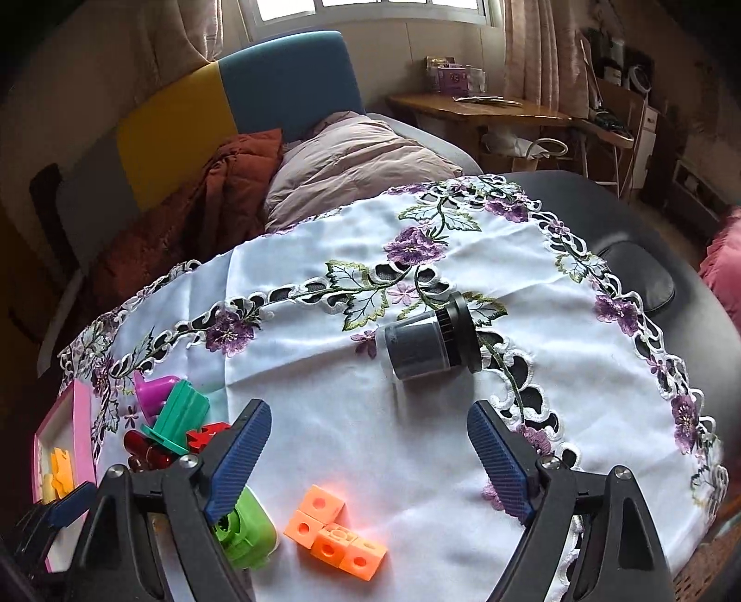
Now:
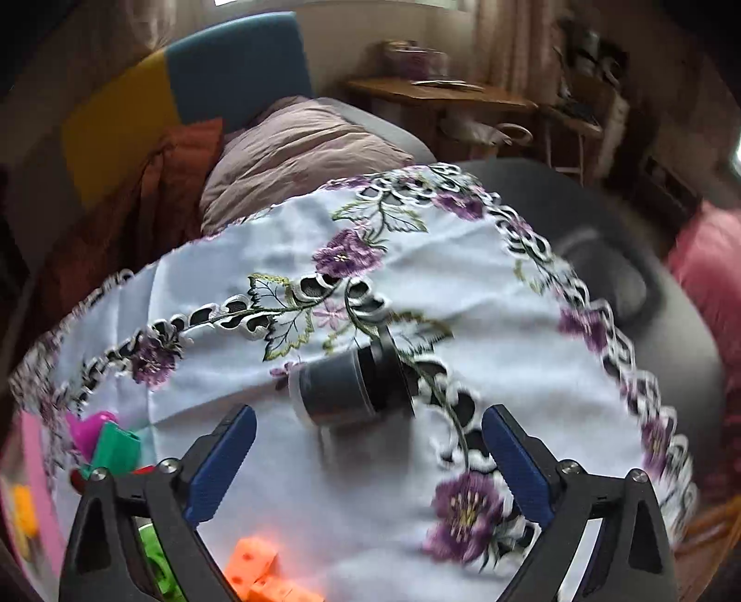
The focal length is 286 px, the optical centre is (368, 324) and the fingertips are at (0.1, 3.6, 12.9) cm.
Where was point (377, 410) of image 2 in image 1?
[451, 365]
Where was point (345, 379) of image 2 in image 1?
[428, 336]
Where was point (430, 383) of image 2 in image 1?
[490, 349]
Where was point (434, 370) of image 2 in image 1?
[493, 339]
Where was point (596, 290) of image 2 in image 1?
[628, 283]
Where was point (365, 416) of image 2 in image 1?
[439, 370]
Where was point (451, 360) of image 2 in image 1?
[507, 332]
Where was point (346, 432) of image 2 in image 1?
[418, 388]
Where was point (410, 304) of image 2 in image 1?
[471, 286]
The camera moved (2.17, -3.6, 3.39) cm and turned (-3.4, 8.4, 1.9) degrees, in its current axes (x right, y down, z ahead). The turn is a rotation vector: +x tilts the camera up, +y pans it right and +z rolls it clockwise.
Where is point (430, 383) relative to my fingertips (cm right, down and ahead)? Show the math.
Match in image 1: (490, 349)
Lens distortion: small
Without the rotation = (490, 349) rotated by (3.4, -8.4, -1.9) degrees = (443, 328)
Disparity in y = 328 - 383 = -55 px
Pixels from centre = 328 - 324 = 4 px
Depth = (focal length · move down - pixels from centre · move ahead) / disparity = (286 · (-3.6) - 4 · 3.39) / (-55) = (-1029.6 - 13.56) / (-55) = -1043.16 / (-55) = 19.0 cm
Right of the camera ≈ 4.2 cm
Down from the camera ≈ 4.1 cm
Offset = (right, down, depth) - fingertips = (4.2, 4.1, 19.0) - (0.1, 3.6, 12.9) = (4.1, 0.5, 6.1) cm
Would the fingertips close on that exact spot? no
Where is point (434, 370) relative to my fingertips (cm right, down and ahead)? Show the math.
Match in image 1: (493, 339)
Lens distortion: small
Without the rotation = (493, 339) rotated by (3.4, -8.4, -1.9) degrees = (446, 318)
Disparity in y = 318 - 370 = -52 px
Pixels from centre = 318 - 324 = -6 px
Depth = (focal length · move down - pixels from centre · move ahead) / disparity = (286 · (-3.6) - (-6) · 3.39) / (-52) = (-1029.6 - (-20.34)) / (-52) = -1009.26 / (-52) = 19.4 cm
Right of the camera ≈ 4.6 cm
Down from the camera ≈ 3.3 cm
Offset = (right, down, depth) - fingertips = (4.6, 3.3, 19.4) - (0.1, 3.6, 12.9) = (4.5, -0.3, 6.5) cm
Would the fingertips close on that exact spot? no
